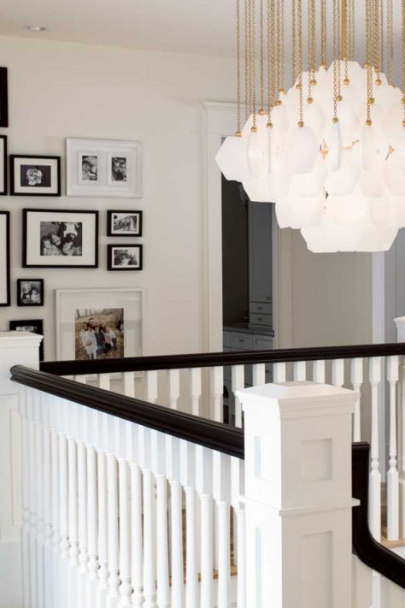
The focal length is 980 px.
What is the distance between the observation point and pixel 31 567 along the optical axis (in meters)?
4.00

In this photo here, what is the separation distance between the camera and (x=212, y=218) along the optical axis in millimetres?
6054

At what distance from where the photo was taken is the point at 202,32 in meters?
5.42

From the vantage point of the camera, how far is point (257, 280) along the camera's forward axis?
806 centimetres

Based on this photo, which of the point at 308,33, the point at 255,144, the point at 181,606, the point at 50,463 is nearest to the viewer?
the point at 181,606

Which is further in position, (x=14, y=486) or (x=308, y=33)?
(x=308, y=33)

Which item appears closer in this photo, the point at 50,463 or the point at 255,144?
the point at 255,144

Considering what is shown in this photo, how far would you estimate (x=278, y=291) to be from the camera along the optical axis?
7269 mm

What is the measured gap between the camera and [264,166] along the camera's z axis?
10.5 ft

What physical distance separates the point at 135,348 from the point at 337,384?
1.59 meters

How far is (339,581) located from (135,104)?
421 centimetres

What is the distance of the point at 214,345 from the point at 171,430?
347 cm

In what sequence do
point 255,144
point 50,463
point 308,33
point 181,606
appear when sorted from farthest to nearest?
point 308,33 → point 50,463 → point 255,144 → point 181,606

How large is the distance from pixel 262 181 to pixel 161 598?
1337 mm

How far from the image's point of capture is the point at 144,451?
288 cm

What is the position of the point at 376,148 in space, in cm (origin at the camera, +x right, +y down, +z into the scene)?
(54, -48, 302)

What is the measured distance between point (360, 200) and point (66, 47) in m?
2.95

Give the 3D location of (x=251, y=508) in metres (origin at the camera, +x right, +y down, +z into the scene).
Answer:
(0.10, 0.43, 2.09)

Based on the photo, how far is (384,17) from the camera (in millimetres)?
5083

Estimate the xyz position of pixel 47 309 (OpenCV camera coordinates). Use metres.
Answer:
(-0.88, 0.03, 5.64)

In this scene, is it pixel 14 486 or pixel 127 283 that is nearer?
pixel 14 486

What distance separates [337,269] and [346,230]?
3.68 meters

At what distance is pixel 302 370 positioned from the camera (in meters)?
4.68
